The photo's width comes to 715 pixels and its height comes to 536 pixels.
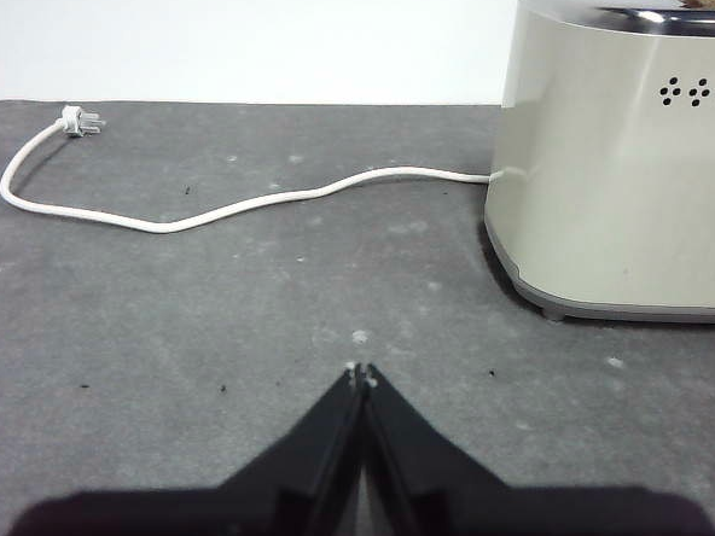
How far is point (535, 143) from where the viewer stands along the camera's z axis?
12.02 inches

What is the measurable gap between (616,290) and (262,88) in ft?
1.81

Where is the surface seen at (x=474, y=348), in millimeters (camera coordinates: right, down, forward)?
(68, 47, 319)

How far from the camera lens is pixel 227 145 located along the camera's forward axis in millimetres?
592

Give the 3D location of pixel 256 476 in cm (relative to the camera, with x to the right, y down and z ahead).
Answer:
(-1.5, 3.1, 8.2)

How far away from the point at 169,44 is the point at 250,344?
516 mm

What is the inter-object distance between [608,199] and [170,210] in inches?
13.20

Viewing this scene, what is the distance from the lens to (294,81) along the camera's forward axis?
72.1 centimetres

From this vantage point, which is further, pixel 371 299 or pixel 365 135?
pixel 365 135

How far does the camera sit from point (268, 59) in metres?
0.70

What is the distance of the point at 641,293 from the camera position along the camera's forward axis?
314 millimetres

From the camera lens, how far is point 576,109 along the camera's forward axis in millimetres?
274

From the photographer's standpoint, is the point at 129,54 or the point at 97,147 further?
the point at 129,54

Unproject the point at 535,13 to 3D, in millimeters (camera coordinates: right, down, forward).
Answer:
(97, -139, 301)

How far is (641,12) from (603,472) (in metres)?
0.21

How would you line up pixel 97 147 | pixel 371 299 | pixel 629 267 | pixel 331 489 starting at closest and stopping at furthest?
pixel 331 489, pixel 629 267, pixel 371 299, pixel 97 147

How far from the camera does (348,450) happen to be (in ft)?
0.34

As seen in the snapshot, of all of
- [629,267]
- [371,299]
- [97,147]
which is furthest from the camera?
[97,147]

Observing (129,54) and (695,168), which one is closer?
(695,168)

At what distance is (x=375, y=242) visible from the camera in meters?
0.42

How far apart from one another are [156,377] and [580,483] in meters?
0.22

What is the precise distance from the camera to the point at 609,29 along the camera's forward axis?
251 millimetres

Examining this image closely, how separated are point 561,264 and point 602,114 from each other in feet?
0.29
